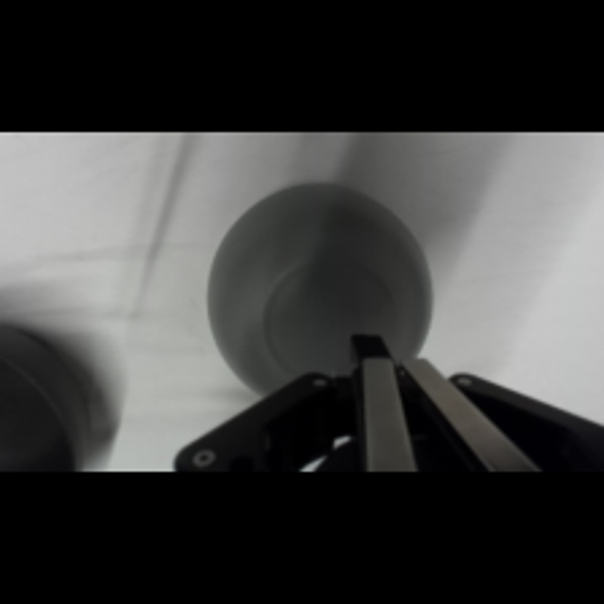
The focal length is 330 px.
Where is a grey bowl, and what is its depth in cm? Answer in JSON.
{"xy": [306, 268], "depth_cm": 19.2}
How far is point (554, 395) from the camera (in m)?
0.30
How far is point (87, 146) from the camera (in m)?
0.22
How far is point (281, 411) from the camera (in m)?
0.10
